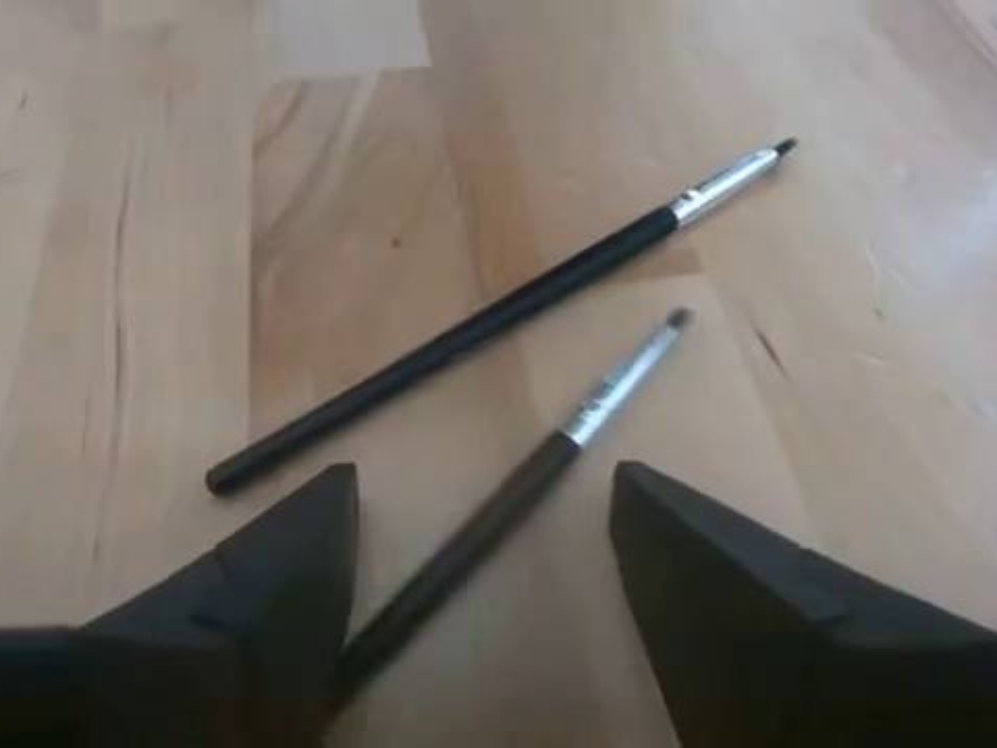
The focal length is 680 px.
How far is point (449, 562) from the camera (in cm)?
10.5
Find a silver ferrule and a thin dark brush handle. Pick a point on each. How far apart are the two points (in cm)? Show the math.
Silver ferrule: at (698, 200), depth ≈ 14.2 cm
Thin dark brush handle: at (570, 277), depth ≈ 13.1 cm
Difference across the image ≈ 3.5 cm
Depth difference = 14.2 - 13.1 = 1.1 cm
Distance = √(difference across the image² + depth difference²) = √(3.5² + 1.1²) = 3.7 cm
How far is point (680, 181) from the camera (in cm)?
14.8
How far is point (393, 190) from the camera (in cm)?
14.9
